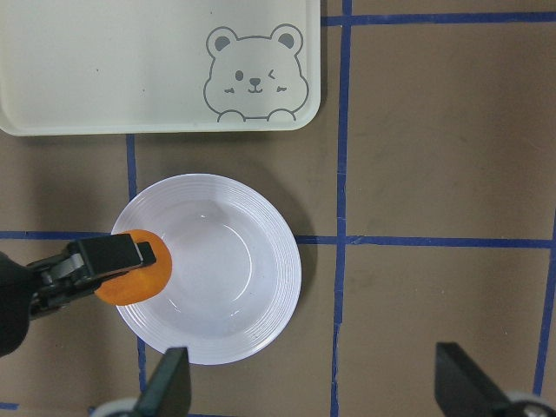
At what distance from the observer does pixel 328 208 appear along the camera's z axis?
1.516 ft

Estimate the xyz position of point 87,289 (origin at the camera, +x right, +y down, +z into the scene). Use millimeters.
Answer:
(-152, 64, 319)

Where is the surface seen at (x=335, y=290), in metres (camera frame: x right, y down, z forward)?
(0.066, 0.097, 0.479)

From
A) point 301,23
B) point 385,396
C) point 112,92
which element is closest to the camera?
point 301,23

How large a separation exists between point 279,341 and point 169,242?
7.07 inches

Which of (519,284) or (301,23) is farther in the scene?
(519,284)

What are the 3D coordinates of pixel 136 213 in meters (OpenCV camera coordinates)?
(-0.158, 0.005, 0.448)

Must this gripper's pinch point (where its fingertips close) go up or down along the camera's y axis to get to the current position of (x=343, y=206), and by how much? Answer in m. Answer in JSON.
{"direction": "up", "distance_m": 0.060}

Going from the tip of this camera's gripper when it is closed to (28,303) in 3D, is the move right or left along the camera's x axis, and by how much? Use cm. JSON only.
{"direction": "left", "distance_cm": 18.5}

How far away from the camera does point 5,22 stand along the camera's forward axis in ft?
1.482

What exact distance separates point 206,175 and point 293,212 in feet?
0.354

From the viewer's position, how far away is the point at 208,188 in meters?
0.439

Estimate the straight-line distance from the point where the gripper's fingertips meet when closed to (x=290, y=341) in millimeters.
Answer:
352

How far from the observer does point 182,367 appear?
0.138 metres

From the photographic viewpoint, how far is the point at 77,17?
44.4 cm

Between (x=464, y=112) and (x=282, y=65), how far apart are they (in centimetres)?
20.1

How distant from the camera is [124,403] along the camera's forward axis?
52.7 centimetres

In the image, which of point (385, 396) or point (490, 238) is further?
point (385, 396)

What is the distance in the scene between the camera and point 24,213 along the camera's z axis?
1.617 ft

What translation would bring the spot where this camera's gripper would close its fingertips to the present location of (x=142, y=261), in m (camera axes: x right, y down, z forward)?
(-0.130, -0.011, 0.190)

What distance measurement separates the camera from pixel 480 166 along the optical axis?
0.439 metres

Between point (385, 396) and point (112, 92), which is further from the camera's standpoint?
point (385, 396)

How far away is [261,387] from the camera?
509mm

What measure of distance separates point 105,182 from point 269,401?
0.339m

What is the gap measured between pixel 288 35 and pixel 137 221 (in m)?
0.262

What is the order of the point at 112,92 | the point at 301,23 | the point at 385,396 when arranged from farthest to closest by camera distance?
the point at 385,396
the point at 112,92
the point at 301,23

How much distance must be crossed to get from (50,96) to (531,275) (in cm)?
58.4
